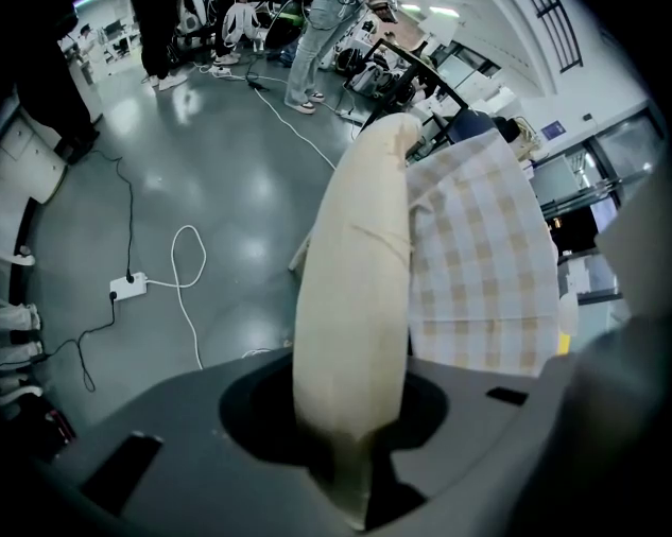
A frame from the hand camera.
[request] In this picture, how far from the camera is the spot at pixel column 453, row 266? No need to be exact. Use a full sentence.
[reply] Seen from the camera, the spot at pixel column 453, row 266 lies at a depth of 34cm.
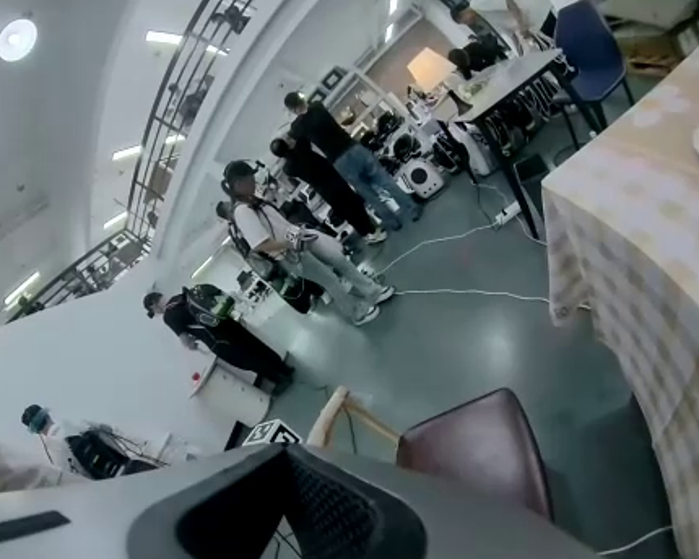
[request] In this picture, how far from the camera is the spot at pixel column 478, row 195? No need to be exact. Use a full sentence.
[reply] Seen from the camera, the spot at pixel column 478, row 195 lies at a depth of 208cm.
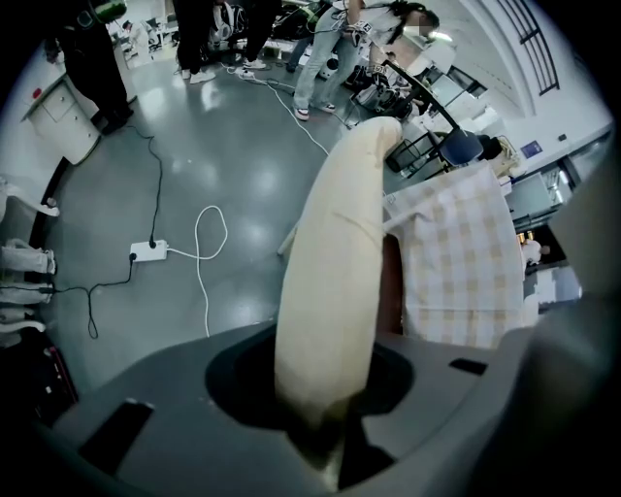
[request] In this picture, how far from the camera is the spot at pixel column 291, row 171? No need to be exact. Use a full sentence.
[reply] Seen from the camera, the spot at pixel column 291, row 171 lies at a depth of 86cm.
